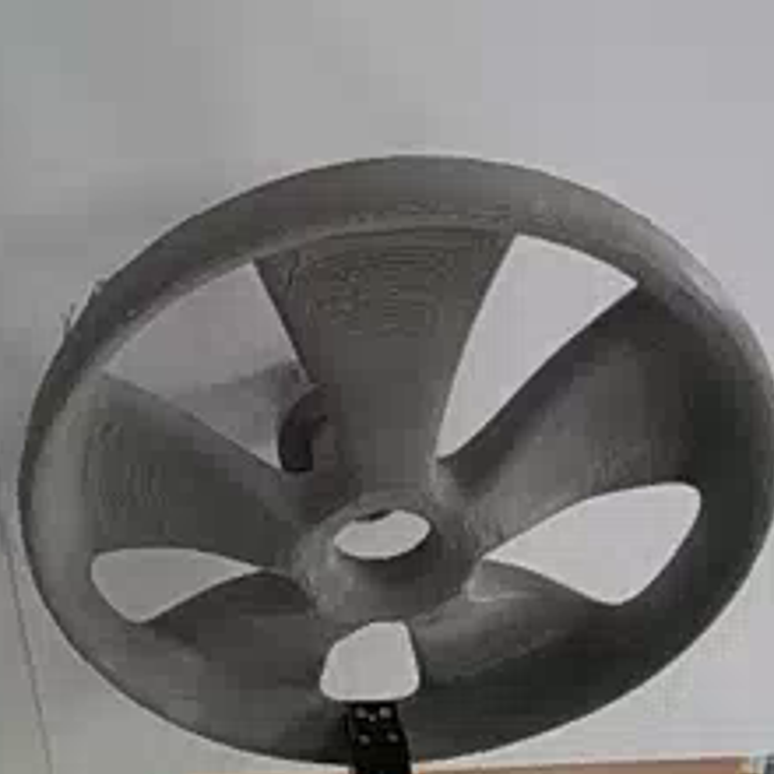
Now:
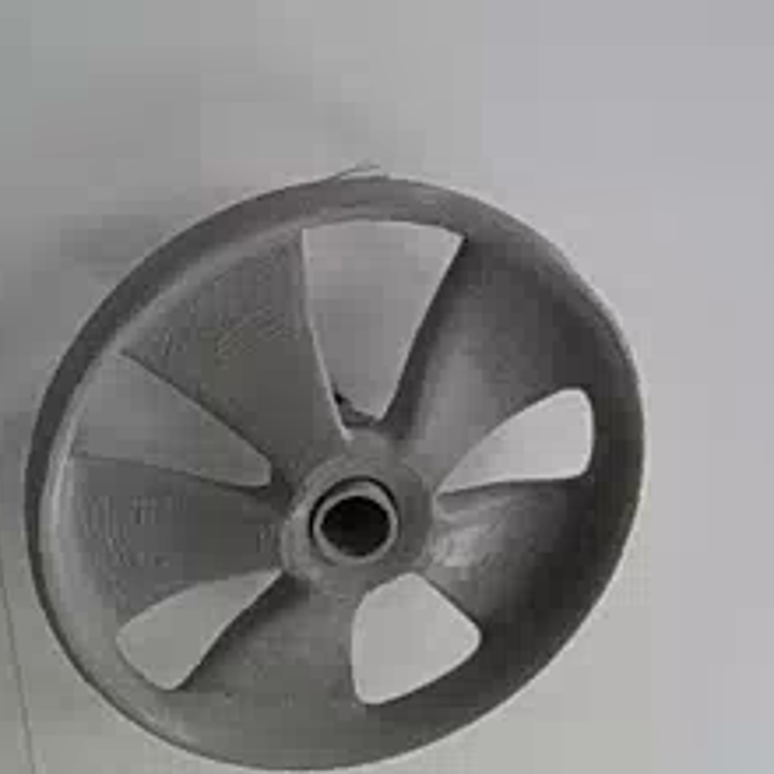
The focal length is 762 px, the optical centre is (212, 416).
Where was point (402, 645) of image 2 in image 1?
hidden
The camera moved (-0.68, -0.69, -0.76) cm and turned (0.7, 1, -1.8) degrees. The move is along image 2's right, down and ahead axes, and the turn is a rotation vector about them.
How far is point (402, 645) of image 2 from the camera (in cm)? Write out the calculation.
Same point in image 1: hidden, so can't triangulate
Depth ~ 49.3 cm
